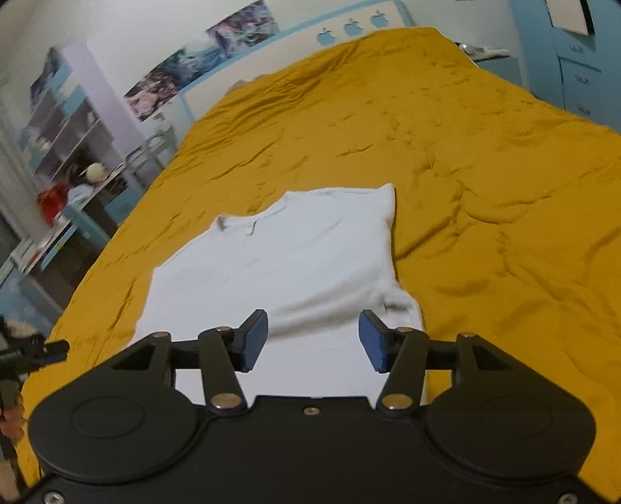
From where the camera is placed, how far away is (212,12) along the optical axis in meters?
1.19

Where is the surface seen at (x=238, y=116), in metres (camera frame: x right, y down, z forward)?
(-0.342, -0.640, 1.246)

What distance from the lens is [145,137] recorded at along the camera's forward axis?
173.9cm

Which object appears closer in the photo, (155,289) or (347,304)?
(347,304)

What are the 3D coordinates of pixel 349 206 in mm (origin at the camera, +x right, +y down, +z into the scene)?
(54, -61, 398)

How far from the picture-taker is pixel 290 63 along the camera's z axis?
137.6cm

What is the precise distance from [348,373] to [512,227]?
0.724ft

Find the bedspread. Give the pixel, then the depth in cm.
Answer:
[485,194], 30.0 cm

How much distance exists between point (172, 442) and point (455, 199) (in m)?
0.36

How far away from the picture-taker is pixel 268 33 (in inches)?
50.78

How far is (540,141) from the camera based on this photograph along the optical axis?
323mm

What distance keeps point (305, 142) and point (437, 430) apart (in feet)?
2.57

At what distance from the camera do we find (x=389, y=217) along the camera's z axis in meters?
0.34

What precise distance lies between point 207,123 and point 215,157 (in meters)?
0.38

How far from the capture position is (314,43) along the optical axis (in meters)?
1.30

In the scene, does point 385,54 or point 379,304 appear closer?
point 379,304

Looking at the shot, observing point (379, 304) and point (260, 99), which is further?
point (260, 99)

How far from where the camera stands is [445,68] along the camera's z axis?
0.83 meters
